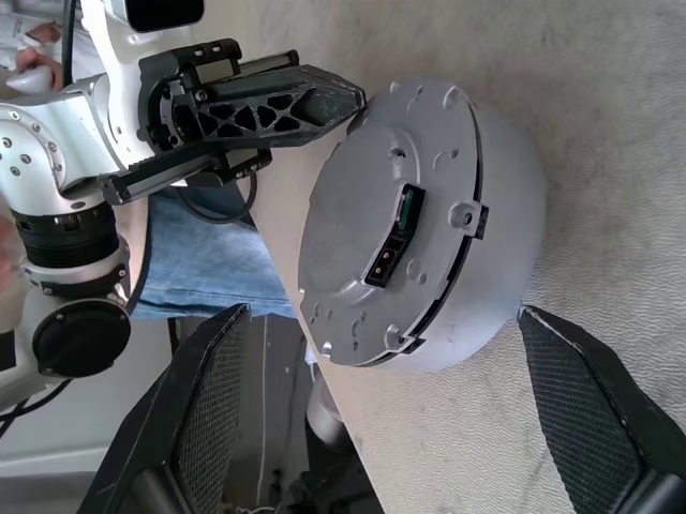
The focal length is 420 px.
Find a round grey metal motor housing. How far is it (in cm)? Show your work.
Location: (424, 224)
Edges: (397, 369), (451, 84)
Size in the image = √((451 - 397)² + (369 - 84)²) = 290 px
Actual size ≈ 7.9 cm
Depth = focal length × actual size / size in the image = 420 × 7.9 / 290 = 11.4 cm
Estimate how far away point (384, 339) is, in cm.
11.4
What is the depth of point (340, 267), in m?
0.137
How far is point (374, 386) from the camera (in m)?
0.201
